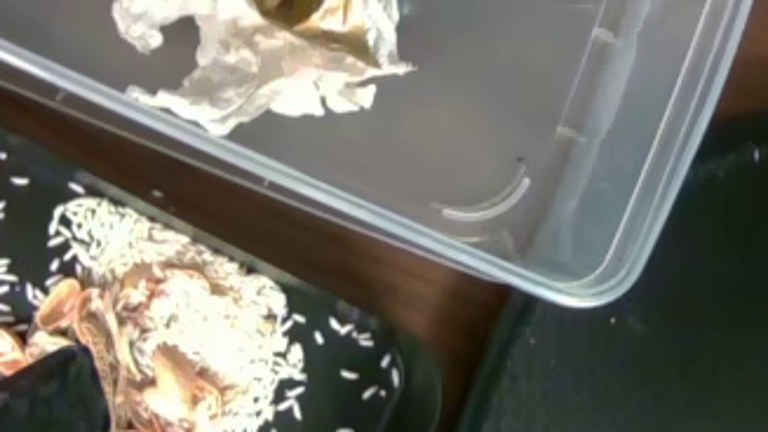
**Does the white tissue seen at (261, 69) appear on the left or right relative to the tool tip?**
left

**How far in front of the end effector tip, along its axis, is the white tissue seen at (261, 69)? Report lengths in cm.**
17.2 centimeters

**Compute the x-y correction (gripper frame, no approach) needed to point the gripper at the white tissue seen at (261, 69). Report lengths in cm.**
left: 7.5 centimeters; down: 3.0 centimeters

